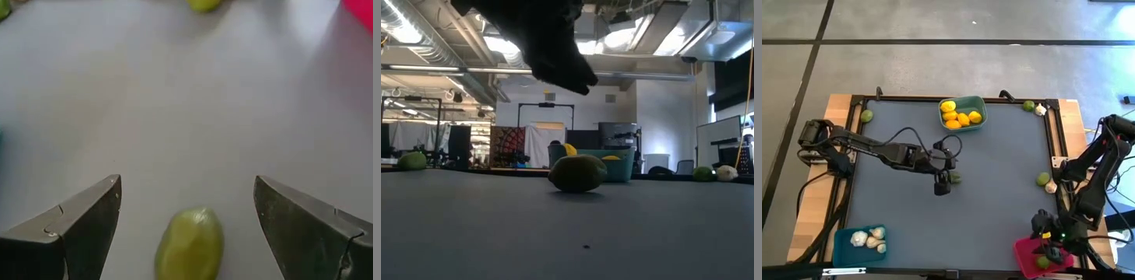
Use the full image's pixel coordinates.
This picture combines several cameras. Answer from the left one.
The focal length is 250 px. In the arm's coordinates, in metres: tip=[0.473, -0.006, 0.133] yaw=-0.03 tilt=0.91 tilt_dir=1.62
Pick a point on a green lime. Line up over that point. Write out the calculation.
Green lime: pixel (189, 243)
Where the gripper would land: (193, 233)
Offset right in the picture ≈ -0.003 m
Offset up in the picture ≈ -0.006 m
Picture right, in the arm's axes = (cos(yaw), sin(yaw)) = (cos(-0.03), sin(-0.03)) = (1.000, -0.030)
Picture up, in the arm's axes = (-sin(yaw), cos(yaw)) = (0.030, 1.000)
Move = offset right × picture right + offset up × picture up = -0.003 × (1.000, -0.030) + (-0.006) × (0.030, 1.000) = (-0.003, -0.006) m
Target = tip + move = (0.473, -0.006) + (-0.003, -0.006) = (0.470, -0.012) m
Distance to move = √((-0.003)² + (-0.006)²) = 0.007 m
Lined up before the move (within 0.02 m)? 0.007 < 0.02, so yes
